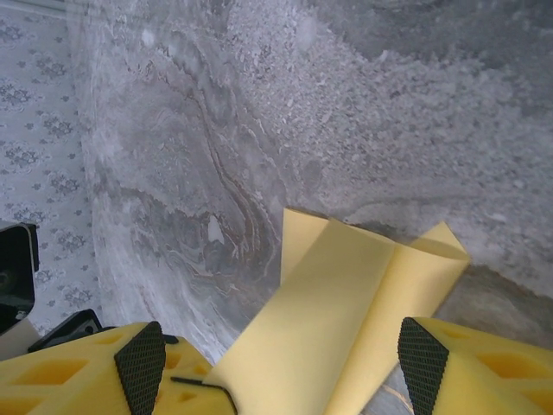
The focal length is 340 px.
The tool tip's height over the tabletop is 4.1 cm.
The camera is 9.4 cm above the tabletop.
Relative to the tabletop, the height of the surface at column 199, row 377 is 4.8 cm.
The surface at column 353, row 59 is 0.0 cm above the tabletop.
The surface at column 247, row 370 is 3.7 cm above the tabletop.
